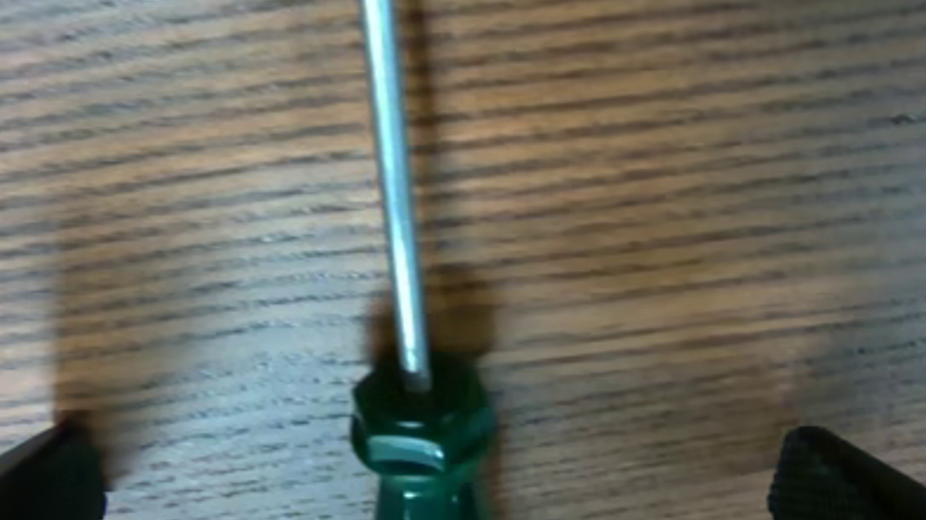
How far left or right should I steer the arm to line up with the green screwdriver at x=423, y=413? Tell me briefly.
It's 0.001 m to the left.

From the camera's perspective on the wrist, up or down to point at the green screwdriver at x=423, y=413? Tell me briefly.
Up, as the camera sees it.

